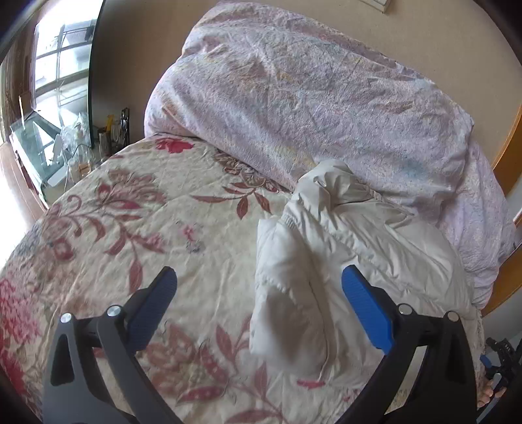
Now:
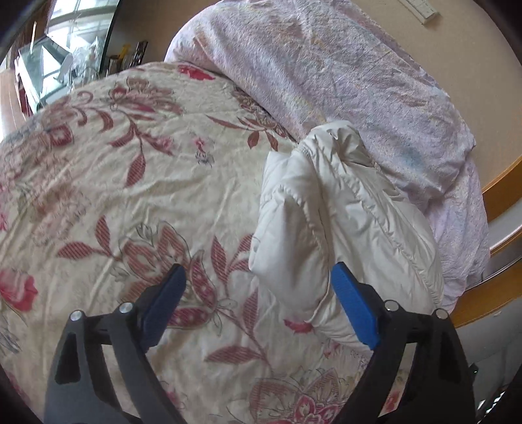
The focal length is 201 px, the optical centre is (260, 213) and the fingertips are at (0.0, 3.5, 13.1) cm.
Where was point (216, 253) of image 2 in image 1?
[221, 338]
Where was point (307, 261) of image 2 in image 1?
[301, 339]
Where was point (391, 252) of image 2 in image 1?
[397, 296]
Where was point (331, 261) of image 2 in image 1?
[328, 330]
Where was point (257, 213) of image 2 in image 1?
[254, 293]
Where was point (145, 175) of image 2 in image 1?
[144, 279]
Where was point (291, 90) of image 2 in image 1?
[270, 140]
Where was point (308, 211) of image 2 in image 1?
[294, 295]
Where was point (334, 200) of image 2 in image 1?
[327, 265]
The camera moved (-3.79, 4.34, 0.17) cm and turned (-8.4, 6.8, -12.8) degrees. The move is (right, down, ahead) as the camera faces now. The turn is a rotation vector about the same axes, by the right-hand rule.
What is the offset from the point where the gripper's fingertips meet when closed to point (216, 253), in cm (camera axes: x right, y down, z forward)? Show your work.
Match in image 1: (221, 338)
Lens distortion: too large to triangulate
Depth ≈ 15.2 cm
Right of the camera = (x − centre x) × depth / focal length = (216 − 260) × 15.2 / 201 = -3.3 cm
Down from the camera = (y − centre y) × depth / focal length = (253 − 213) × 15.2 / 201 = 3.0 cm
Offset = (right, down, depth) − fingertips = (-3.3, 3.0, 15.2) − (0.0, 3.5, 13.1) = (-3.3, -0.5, 2.1) cm
Would closing now pinch that exact spot? no
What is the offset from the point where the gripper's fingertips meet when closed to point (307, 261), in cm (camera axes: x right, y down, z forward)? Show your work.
Match in image 1: (301, 339)
Lens distortion: large, but it mostly cancels out here
Without the rotation = (301, 339) rotated by (8.4, -6.8, 12.8) degrees = (251, 303)
Parallax in x = 251 − 307 = -56 px
Pixels from centre = 251 − 260 = -9 px
Depth = (focal length × move right − pixels from centre × move ahead) / parallax = (201 × (-3.79) − (-9) × 0.17) / (-56) = (-761.79 − (-1.53)) / (-56) = -760.26 / (-56) = 13.6 cm
Right of the camera ≈ 3.3 cm
Down from the camera ≈ 3.4 cm
Offset = (right, down, depth) − fingertips = (3.3, 3.4, 13.6) − (0.0, 3.5, 13.1) = (3.3, -0.1, 0.5) cm
Would closing now pinch that exact spot? maybe
